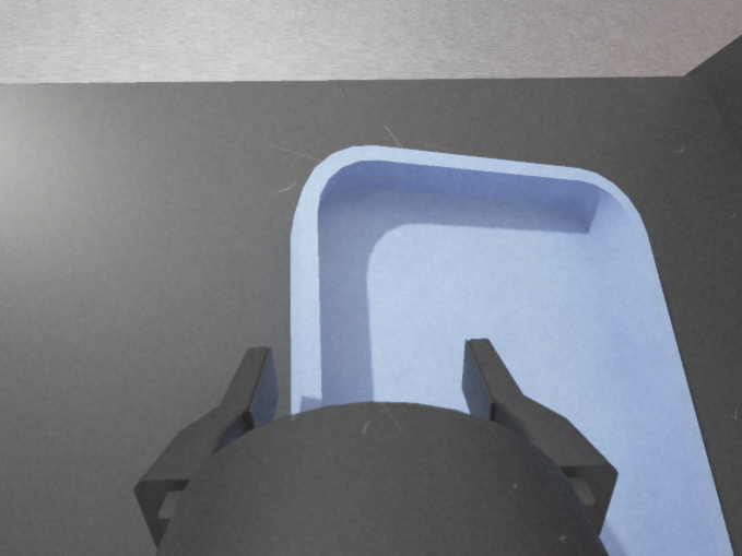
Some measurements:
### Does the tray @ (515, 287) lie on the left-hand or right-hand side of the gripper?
Right

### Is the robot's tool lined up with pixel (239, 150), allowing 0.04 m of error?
No

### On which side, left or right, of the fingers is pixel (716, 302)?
Right

